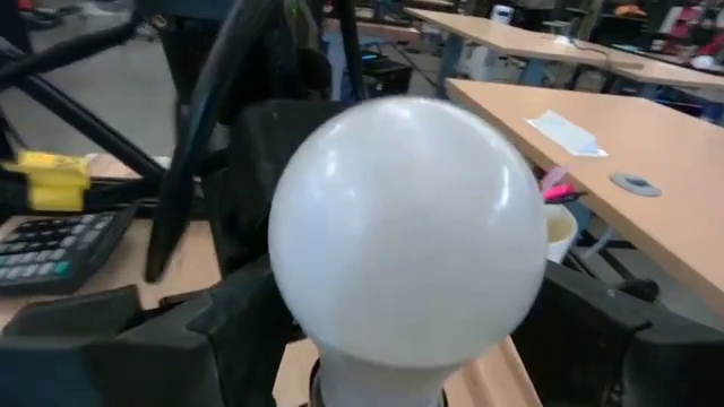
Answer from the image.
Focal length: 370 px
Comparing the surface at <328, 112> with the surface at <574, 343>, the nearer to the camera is the surface at <574, 343>.
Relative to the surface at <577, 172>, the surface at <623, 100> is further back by 56.2 cm.
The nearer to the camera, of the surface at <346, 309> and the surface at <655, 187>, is the surface at <346, 309>.
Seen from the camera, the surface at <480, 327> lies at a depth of 6.5 cm.
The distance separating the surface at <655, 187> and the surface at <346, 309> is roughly 75.2 cm.
